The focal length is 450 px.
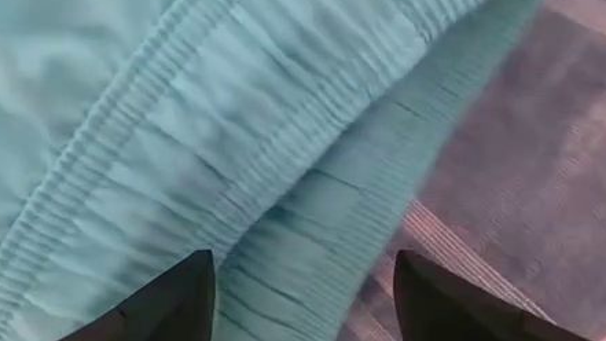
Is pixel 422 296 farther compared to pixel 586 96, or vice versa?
pixel 586 96

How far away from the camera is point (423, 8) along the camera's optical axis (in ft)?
0.36

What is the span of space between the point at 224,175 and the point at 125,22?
43 mm

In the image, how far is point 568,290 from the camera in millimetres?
121

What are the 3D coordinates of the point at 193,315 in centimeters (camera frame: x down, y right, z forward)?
(2.6, -2.0, 7.8)

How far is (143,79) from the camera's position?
104 mm

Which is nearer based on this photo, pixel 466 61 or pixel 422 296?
pixel 422 296

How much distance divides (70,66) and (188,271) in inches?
2.29

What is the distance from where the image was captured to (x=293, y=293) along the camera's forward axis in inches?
4.95

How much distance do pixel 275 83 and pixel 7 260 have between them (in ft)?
0.27

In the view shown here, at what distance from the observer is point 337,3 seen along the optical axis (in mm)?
105

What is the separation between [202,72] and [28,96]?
4.3cm

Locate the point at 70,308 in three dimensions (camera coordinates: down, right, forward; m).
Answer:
(0.036, -0.061, 0.109)

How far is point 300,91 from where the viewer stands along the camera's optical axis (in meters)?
0.11

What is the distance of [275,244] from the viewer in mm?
126

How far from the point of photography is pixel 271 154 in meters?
0.11
